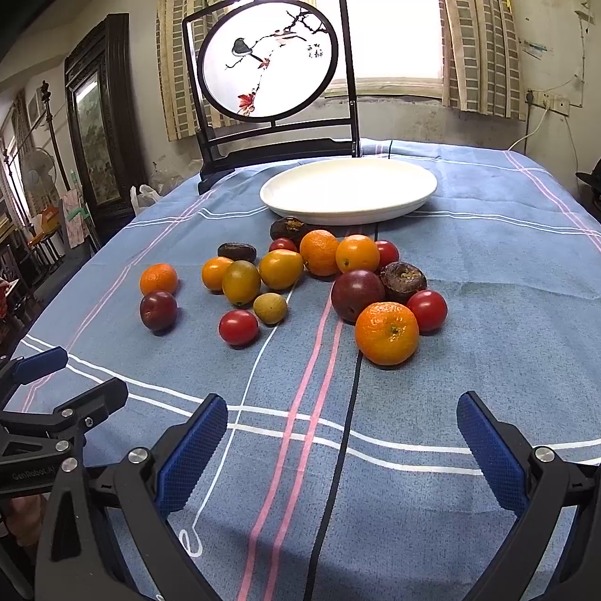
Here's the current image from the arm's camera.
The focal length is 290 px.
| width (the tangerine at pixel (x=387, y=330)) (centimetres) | 4.2 |
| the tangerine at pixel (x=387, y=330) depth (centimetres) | 17.7 |
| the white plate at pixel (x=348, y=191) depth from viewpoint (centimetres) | 41.2 |
